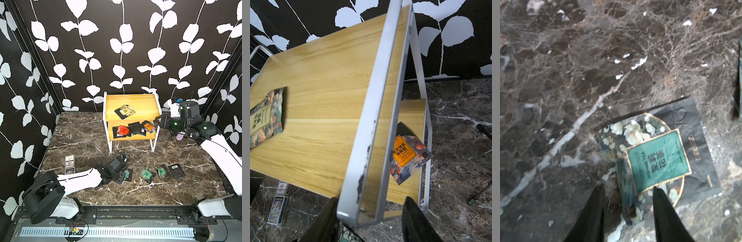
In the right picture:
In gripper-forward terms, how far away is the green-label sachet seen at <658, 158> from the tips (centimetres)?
Close to 2.5 centimetres.
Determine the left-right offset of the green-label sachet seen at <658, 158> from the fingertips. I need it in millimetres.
I'd say 20 millimetres right.
